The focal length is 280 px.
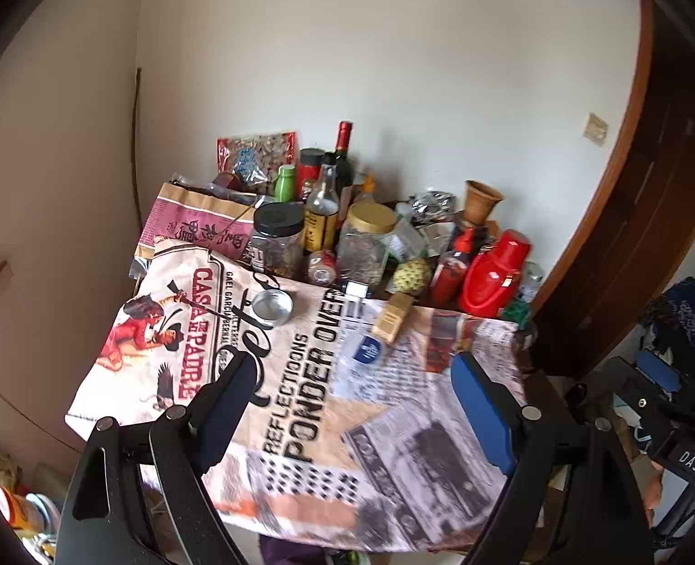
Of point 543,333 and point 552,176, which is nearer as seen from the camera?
point 552,176

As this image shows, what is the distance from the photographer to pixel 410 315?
51.8cm

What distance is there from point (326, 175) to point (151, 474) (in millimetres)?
574

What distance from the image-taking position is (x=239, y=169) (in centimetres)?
68.4

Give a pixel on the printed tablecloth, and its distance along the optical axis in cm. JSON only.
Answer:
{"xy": [307, 424], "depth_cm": 34.4}

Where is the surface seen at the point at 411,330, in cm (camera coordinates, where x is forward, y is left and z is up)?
(49.6, -11.7, -8.7)

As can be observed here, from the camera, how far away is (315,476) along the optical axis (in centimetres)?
29.1

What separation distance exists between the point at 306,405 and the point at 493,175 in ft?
2.331

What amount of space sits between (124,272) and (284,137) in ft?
2.477

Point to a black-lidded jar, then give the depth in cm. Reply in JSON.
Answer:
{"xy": [277, 240], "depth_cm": 44.7}

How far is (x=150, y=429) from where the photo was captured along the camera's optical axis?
0.060 metres

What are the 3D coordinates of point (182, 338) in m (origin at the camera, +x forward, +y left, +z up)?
(0.403, 0.274, -0.093)

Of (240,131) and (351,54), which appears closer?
(351,54)

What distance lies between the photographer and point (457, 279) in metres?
0.524

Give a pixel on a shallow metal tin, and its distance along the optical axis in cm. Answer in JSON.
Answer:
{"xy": [271, 307], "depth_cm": 47.8}

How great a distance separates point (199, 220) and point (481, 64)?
74.3cm

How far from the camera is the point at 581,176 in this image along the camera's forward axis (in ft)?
1.883

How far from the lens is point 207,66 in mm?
520

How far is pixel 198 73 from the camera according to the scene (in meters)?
0.531

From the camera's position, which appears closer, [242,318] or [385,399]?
[385,399]

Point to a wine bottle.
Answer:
(343,158)

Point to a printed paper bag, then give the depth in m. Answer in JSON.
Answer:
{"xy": [188, 219], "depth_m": 0.512}
